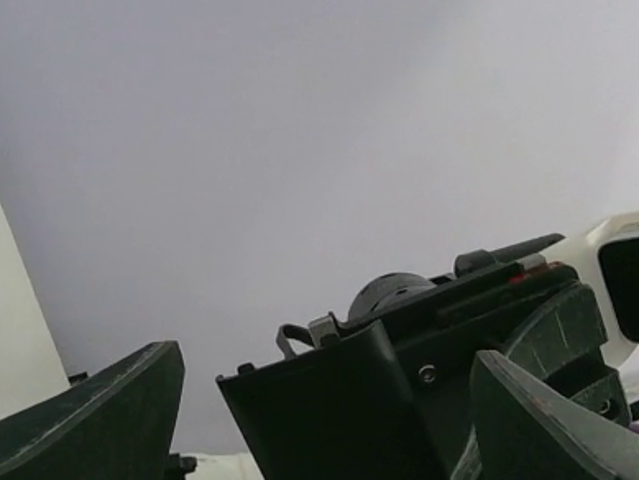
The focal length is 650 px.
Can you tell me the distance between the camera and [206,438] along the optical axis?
80.8cm

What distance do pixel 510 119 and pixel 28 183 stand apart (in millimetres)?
583

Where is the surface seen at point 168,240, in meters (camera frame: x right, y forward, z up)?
(-0.177, 0.770, -0.002)

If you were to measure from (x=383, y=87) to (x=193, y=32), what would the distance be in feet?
0.754

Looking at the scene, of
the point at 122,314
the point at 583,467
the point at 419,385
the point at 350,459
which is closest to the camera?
the point at 583,467

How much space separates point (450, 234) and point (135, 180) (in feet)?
1.293

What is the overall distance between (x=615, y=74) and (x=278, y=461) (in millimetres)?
859

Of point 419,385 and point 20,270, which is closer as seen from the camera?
point 419,385

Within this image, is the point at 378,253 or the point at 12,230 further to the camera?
the point at 378,253

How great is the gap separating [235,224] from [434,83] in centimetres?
29.9

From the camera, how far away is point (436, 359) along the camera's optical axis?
0.208 m

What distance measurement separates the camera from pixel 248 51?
759mm

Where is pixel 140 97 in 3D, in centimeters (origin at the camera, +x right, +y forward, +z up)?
(-20.1, 74.7, 15.9)

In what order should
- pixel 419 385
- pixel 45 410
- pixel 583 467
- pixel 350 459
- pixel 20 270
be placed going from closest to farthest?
pixel 583 467, pixel 45 410, pixel 350 459, pixel 419 385, pixel 20 270

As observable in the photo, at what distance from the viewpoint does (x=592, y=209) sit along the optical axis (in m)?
0.872

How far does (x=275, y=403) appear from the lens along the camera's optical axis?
132 mm

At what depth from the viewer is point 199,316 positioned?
0.787 meters

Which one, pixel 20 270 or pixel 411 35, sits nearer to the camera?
pixel 20 270

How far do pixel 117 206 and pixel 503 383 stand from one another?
0.699m

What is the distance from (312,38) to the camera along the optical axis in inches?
30.29

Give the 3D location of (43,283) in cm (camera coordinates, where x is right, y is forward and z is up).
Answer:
(-31.8, 75.3, -5.1)

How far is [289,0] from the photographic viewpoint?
76.0 cm

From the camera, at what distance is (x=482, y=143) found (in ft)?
2.708
